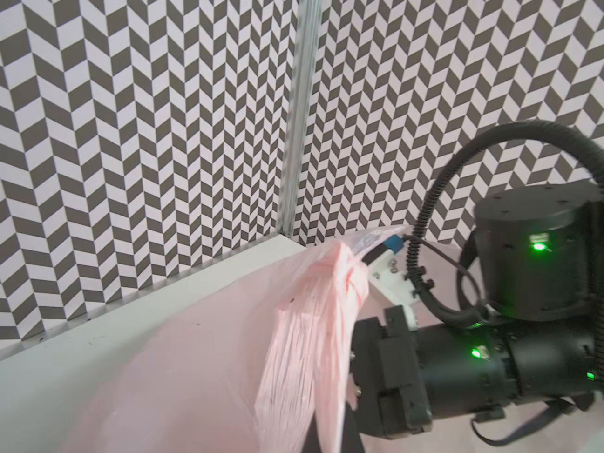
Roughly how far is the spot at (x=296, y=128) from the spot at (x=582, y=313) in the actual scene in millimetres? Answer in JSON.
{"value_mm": 585}
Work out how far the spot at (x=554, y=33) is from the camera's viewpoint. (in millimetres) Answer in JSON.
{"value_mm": 434}
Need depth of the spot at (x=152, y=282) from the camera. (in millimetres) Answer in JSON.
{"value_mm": 531}
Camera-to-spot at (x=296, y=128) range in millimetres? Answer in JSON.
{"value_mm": 675}
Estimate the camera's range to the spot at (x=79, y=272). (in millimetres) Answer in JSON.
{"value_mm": 432}
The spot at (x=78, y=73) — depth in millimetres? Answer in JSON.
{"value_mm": 362}
